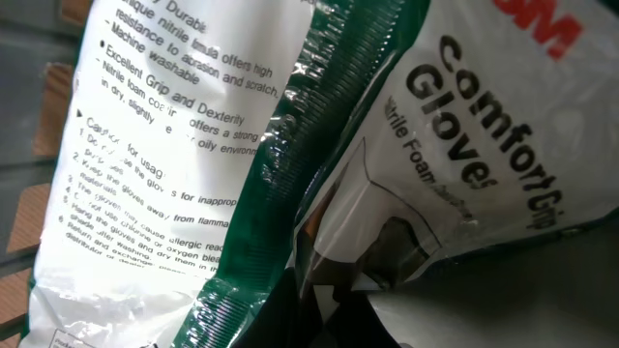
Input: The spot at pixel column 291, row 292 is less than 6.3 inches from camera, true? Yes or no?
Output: Yes
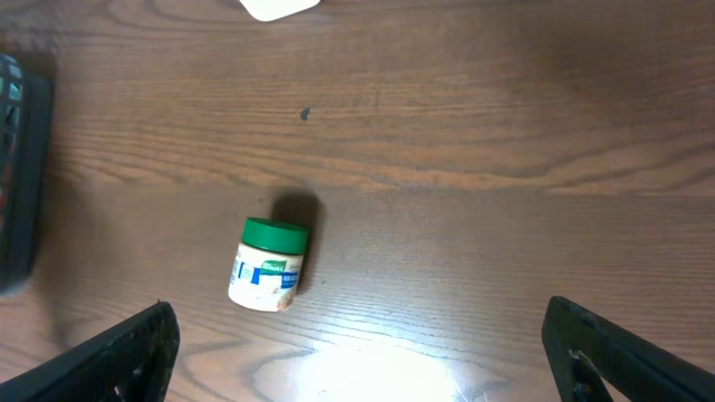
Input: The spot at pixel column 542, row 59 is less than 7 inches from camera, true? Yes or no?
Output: No
